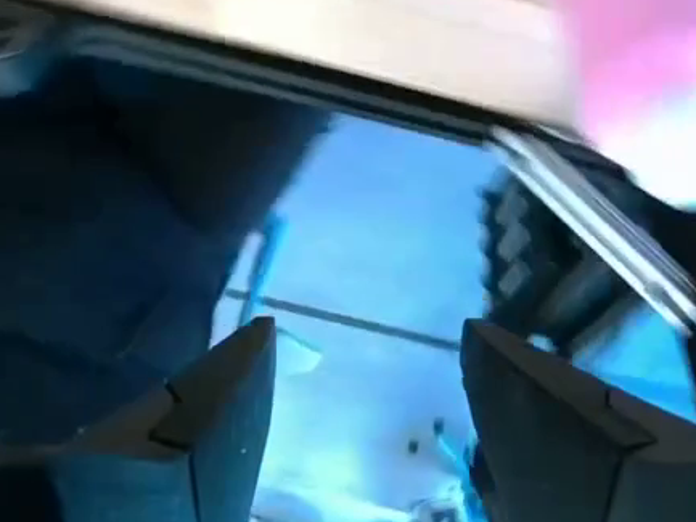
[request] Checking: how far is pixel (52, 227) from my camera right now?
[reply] Around 57.5 cm
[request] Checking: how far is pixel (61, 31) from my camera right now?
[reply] Around 31.2 cm
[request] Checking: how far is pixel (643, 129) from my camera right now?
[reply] Around 16.2 cm
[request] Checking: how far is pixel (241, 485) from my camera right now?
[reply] Around 7.9 cm
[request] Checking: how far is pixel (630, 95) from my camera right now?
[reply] Around 16.1 cm
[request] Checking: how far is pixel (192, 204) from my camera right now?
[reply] Around 70.1 cm
